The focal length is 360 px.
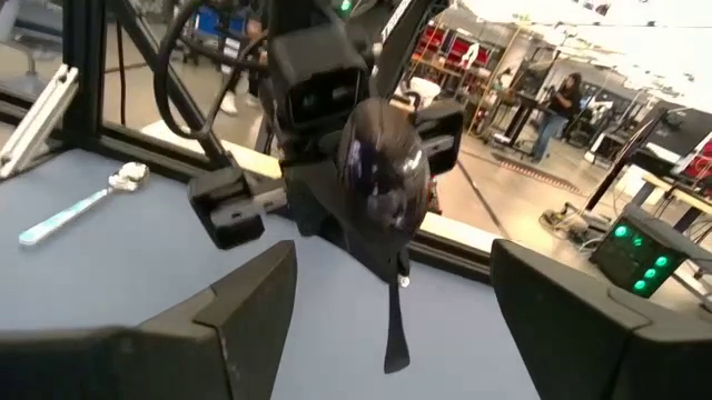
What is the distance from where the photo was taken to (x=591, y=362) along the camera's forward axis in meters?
0.066

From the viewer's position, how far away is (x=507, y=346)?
44.0cm

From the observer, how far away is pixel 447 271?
54.1cm

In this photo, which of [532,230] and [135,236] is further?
[532,230]

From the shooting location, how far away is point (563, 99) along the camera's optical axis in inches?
174.93

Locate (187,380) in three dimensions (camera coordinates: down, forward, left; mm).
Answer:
(26, 52, 24)

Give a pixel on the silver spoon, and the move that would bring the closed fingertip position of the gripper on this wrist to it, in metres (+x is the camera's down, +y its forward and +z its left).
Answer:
(86, 203), offset (-0.013, 0.283, 0.304)

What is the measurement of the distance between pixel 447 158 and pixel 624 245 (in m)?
3.279

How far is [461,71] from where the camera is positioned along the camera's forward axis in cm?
469.0

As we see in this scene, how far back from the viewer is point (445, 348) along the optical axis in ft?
1.312

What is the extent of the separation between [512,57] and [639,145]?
187.7 centimetres

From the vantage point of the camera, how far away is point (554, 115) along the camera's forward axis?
4.533m

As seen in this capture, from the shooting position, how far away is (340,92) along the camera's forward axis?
8.30 inches

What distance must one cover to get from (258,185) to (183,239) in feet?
0.730

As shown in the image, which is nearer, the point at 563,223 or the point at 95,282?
the point at 95,282

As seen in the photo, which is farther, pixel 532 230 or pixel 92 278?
pixel 532 230

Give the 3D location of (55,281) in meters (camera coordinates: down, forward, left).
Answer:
(0.071, 0.308, 0.257)

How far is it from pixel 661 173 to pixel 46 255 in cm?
412.5
